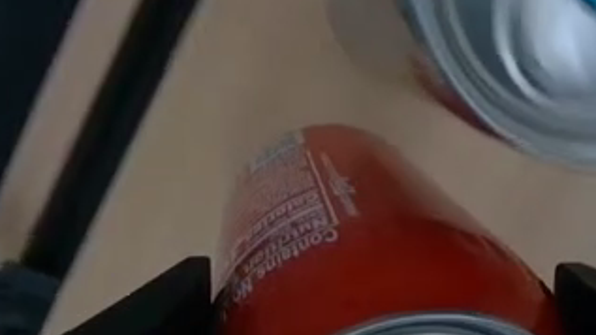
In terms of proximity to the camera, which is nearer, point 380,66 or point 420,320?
point 420,320

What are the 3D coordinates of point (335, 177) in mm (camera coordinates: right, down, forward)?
(7, 2, 114)

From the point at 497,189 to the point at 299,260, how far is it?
13.9 centimetres

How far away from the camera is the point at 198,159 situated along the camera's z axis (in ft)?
0.677

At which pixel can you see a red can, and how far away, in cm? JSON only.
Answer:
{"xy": [369, 287], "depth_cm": 7.8}

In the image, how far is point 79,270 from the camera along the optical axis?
0.708ft

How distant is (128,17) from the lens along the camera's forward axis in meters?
0.223

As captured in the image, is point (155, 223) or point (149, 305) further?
point (155, 223)

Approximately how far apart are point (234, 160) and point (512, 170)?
0.313ft

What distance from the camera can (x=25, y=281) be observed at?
238mm

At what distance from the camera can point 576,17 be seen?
2.58 inches

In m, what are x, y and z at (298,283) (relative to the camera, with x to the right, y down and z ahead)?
(0.000, 0.016, 0.084)

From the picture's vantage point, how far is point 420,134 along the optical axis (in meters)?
0.203

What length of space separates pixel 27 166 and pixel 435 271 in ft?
0.674

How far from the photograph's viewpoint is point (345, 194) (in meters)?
0.103

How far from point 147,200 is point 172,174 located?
0.041ft

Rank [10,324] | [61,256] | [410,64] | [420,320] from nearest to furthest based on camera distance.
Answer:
1. [420,320]
2. [410,64]
3. [10,324]
4. [61,256]

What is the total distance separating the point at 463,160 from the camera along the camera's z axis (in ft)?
0.674
